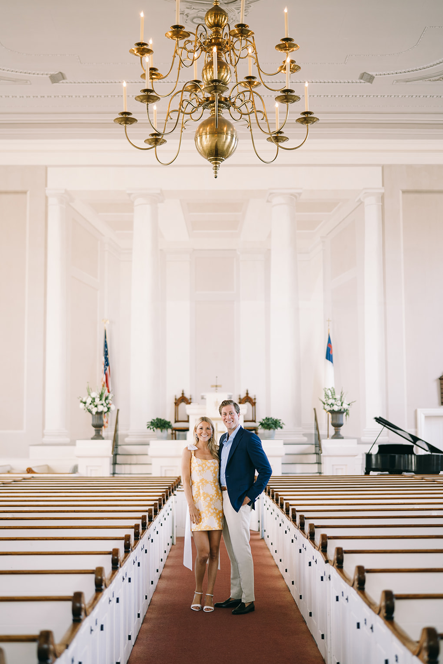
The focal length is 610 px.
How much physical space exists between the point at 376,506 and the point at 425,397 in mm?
7610

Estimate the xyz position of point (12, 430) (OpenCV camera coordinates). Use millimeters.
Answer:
(-4113, 1939, 12107)

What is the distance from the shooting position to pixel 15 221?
1248cm

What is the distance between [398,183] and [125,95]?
28.4ft

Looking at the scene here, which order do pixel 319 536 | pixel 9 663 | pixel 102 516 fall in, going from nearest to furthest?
pixel 9 663
pixel 319 536
pixel 102 516

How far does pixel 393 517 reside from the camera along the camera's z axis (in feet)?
14.3

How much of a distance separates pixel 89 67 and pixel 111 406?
231 inches

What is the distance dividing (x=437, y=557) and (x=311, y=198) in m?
10.5

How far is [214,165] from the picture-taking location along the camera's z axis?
5158 millimetres

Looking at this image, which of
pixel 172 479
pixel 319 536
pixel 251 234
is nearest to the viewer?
pixel 319 536

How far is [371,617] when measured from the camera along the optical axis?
2.59 m

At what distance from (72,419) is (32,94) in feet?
21.7

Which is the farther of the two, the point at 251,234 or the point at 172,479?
the point at 251,234

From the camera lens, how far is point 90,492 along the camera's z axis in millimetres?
6430

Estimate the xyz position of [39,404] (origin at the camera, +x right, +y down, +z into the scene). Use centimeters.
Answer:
(-362, 145, 1223)

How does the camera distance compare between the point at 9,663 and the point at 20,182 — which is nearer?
the point at 9,663

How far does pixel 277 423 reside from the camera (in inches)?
460

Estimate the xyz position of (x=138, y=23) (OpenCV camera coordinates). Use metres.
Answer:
(-1.17, -4.37, 8.73)

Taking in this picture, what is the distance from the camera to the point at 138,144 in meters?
12.4

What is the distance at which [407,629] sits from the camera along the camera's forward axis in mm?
2271

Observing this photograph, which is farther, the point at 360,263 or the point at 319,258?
the point at 319,258

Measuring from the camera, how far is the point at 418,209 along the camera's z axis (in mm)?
12567

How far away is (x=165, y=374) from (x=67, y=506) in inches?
452
